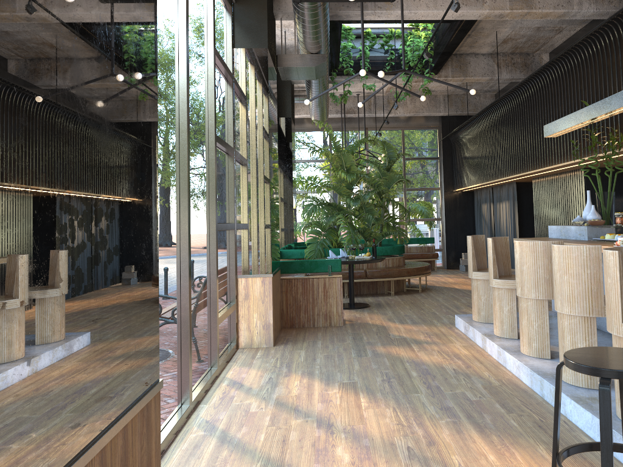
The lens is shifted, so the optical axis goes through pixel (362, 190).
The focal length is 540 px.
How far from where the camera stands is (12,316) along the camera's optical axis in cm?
105

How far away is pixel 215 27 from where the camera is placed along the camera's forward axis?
532 centimetres

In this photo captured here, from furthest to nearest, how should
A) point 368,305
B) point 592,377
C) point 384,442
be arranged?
point 368,305 > point 592,377 > point 384,442

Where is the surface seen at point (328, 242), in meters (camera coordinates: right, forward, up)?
(-0.62, 9.86, -0.95)

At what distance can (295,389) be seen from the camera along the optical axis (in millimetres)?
4306

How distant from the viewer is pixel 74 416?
129 cm

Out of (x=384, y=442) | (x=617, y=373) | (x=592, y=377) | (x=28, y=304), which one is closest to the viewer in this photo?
(x=28, y=304)

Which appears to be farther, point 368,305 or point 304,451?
point 368,305

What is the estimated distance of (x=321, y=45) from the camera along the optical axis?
6749 mm

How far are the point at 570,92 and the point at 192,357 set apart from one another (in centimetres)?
588

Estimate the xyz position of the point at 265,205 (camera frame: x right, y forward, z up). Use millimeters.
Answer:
(-1063, 5894, -169)

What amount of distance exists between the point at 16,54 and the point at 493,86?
12587mm

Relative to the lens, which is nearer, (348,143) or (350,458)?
(350,458)

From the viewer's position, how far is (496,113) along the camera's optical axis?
10.5 metres

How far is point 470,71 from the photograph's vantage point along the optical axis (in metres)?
10.3

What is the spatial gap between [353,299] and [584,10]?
5.21m

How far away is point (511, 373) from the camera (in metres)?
4.58

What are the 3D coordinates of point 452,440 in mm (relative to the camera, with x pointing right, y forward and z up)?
(540, 3227, -1496)

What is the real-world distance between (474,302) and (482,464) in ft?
10.9

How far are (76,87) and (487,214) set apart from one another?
39.5ft

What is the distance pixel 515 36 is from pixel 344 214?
4.35 metres

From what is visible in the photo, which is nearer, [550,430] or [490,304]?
[550,430]

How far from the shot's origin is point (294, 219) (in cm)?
1001
